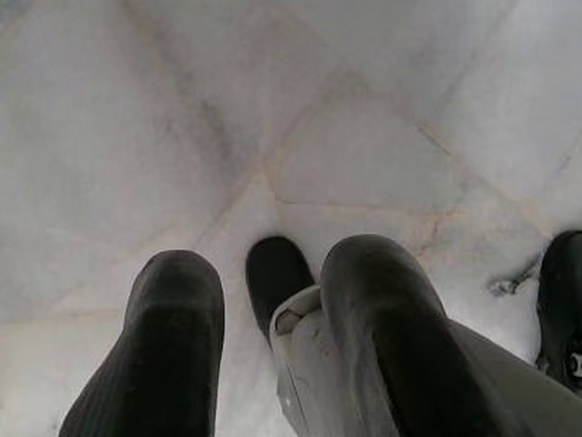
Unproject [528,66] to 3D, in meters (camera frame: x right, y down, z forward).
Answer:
(0.256, -0.165, 0.665)

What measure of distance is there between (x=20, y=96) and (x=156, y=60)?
0.516 feet

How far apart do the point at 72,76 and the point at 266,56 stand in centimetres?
21.6

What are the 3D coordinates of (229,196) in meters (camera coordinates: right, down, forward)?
(-0.068, -0.024, 0.637)

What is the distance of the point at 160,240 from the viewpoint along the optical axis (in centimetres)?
63.3

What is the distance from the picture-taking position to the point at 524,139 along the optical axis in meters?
0.662

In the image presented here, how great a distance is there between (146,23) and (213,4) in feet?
0.250

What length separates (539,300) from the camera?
0.662 m

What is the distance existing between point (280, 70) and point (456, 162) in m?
0.216

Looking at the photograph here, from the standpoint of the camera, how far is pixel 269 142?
0.639 meters

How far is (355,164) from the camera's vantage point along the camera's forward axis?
0.646 meters

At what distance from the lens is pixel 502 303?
66.2 cm

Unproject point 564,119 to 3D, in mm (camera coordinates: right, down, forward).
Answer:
(294, -107, 665)

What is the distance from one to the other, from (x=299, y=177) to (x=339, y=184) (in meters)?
0.044

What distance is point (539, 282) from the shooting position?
66.5cm

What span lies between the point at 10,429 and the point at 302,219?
41.2cm

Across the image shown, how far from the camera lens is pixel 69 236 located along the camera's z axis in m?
0.624

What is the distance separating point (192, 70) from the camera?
638mm
